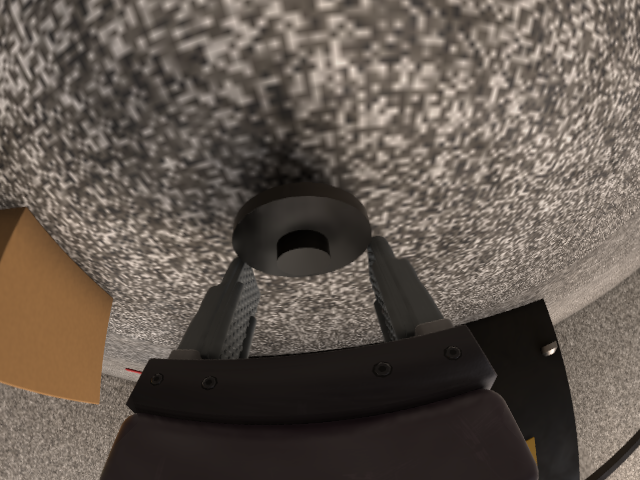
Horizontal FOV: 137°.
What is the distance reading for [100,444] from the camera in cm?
111.0

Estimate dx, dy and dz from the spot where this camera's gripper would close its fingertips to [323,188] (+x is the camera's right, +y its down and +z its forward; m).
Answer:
(0.007, -0.037, -0.044)

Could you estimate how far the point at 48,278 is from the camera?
0.14 m

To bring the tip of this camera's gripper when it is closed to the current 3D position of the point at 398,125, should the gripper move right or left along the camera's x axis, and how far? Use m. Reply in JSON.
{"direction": "right", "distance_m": 0.043}

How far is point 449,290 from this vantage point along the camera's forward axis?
0.32 m

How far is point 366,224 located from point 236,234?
0.06 m

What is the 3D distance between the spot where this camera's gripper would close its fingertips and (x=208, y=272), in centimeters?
11.1

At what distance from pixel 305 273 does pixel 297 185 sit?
0.05 meters

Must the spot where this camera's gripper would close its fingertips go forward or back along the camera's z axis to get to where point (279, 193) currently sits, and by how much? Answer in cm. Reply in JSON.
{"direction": "back", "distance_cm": 4.6}

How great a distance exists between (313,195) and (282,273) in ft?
0.21

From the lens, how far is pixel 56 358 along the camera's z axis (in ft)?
0.44

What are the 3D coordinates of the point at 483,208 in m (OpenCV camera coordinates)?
(0.125, -0.024, 0.178)

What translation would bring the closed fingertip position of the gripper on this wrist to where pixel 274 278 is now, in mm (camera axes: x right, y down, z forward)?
(-35, 18, 82)

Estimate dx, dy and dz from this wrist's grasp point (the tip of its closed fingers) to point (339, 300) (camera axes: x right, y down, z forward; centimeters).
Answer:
(2.7, 5.2, 14.2)

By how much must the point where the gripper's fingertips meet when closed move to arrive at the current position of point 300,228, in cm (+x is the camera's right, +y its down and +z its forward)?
(-0.3, -2.1, -3.1)

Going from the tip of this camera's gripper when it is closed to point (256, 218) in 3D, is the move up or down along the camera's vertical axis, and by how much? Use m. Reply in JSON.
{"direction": "up", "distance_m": 0.025}

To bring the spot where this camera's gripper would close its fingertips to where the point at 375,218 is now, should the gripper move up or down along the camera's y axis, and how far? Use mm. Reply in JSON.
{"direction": "up", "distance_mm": 31}

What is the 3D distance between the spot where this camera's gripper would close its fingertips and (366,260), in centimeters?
8.4

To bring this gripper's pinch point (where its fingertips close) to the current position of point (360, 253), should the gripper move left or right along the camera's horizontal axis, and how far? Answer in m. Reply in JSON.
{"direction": "right", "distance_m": 0.028}

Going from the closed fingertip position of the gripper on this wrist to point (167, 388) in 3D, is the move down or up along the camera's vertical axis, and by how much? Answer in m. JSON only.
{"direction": "down", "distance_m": 0.023}
